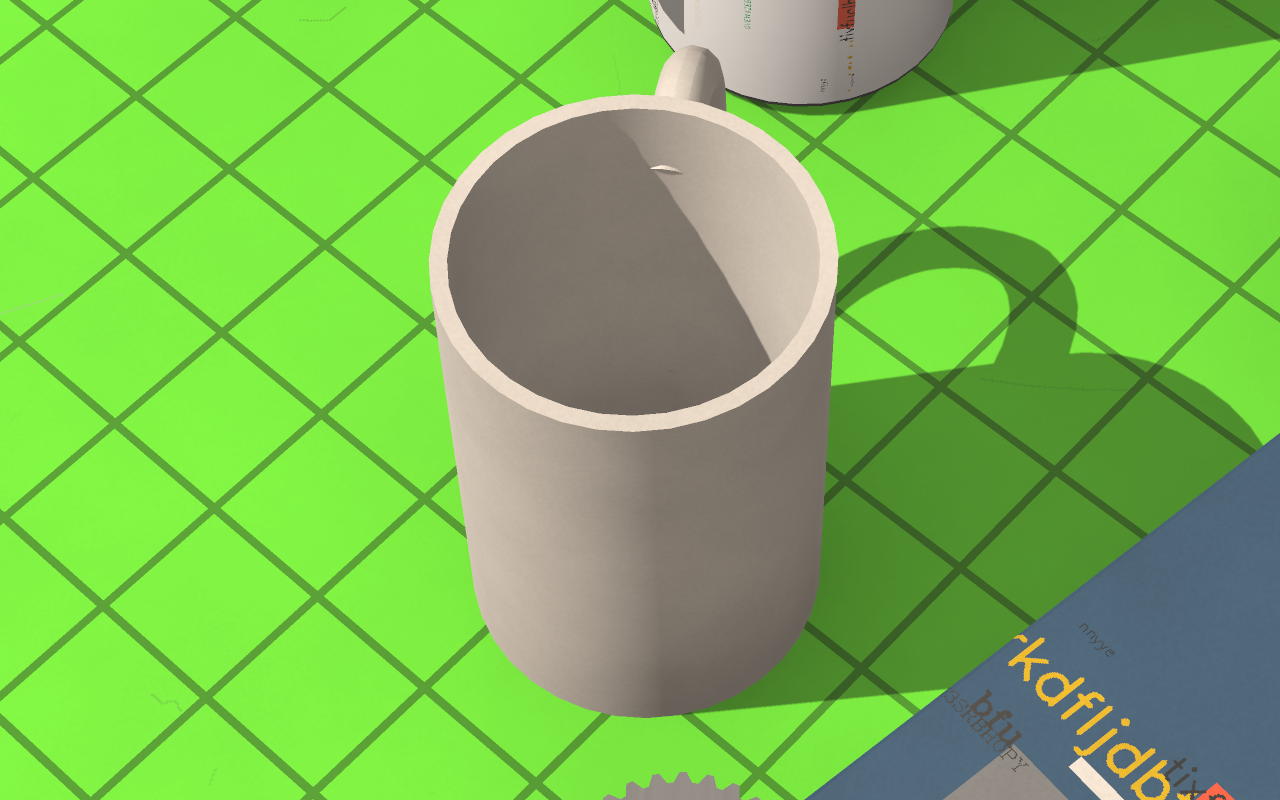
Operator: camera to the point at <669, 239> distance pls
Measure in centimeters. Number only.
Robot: 53.6
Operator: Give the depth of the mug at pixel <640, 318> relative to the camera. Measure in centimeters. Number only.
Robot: 55.8
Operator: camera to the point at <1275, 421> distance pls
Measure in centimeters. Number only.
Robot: 58.8
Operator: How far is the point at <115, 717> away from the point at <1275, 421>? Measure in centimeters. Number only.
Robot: 23.2
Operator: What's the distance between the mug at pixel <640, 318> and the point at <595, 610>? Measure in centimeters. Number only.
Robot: 6.3
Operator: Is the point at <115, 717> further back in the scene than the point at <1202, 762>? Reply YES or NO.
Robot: YES
